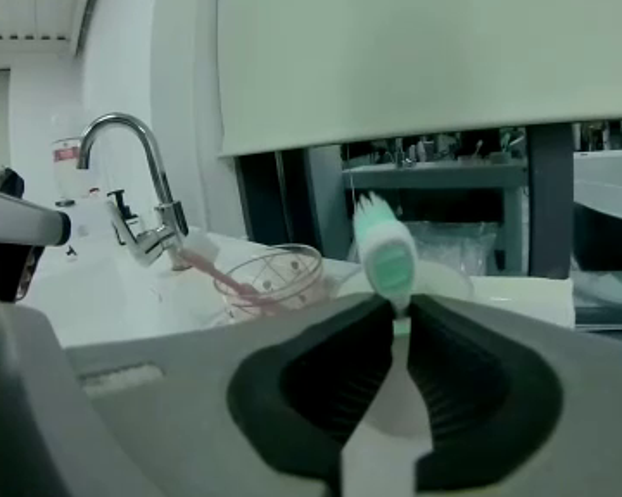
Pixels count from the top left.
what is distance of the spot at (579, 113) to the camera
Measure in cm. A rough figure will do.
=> about 18 cm
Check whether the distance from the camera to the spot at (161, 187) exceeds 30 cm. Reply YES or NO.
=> YES
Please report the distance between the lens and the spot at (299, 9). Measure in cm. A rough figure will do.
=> about 40 cm
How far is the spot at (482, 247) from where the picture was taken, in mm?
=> about 482 mm
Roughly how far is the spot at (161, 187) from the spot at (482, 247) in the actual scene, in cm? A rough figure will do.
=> about 61 cm
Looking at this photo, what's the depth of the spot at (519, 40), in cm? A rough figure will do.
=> about 19 cm
